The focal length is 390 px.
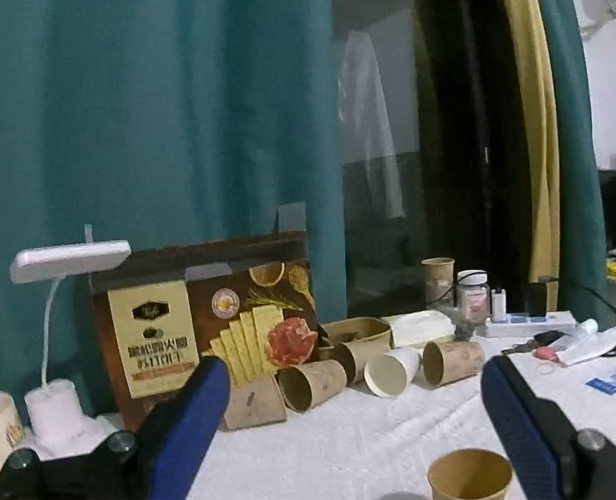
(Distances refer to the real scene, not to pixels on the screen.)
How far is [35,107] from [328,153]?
519mm

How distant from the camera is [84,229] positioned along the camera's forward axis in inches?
21.38

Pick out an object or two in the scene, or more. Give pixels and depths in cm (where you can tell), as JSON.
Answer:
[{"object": "brown paper cup", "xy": [468, 499]}, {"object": "printed box", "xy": [207, 315], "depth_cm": 53.7}, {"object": "small desk lamp", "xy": [71, 261], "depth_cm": 36.7}]

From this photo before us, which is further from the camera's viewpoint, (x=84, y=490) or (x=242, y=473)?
(x=242, y=473)

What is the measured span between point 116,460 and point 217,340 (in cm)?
49.2

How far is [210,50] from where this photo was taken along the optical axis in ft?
2.073

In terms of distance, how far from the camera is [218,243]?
1.788ft

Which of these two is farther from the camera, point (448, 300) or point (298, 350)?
point (448, 300)

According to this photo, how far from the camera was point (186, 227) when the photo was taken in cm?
64.8

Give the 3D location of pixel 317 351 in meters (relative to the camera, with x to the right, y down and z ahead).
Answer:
(0.014, 0.168, 0.631)

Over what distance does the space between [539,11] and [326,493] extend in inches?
58.24

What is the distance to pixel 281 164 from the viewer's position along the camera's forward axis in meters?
0.695

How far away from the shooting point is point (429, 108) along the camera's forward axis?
4.600ft

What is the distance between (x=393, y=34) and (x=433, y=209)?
70.0 centimetres

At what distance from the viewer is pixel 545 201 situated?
1057 mm

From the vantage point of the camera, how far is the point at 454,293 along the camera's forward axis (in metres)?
0.841

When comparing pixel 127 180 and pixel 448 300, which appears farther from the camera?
pixel 448 300

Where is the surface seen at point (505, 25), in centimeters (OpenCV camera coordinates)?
(71.8, -86.2, 115.1)
